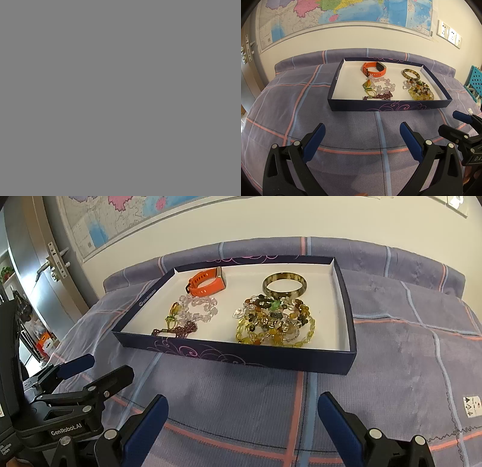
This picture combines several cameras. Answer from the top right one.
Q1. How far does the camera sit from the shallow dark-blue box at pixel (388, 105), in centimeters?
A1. From the viewpoint of this photo, the shallow dark-blue box at pixel (388, 105) is 15.8 cm away.

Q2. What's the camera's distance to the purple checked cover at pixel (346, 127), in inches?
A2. The purple checked cover at pixel (346, 127) appears at a camera distance of 5.7 in.

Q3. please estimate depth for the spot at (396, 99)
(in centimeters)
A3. In this image, the depth of the spot at (396, 99) is roughly 19.1 cm.

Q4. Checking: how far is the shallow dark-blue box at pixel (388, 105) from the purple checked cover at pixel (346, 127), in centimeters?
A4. The purple checked cover at pixel (346, 127) lies at a distance from the shallow dark-blue box at pixel (388, 105) of about 8.2 cm.

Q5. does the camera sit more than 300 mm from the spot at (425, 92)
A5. no

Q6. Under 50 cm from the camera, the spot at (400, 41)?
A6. yes

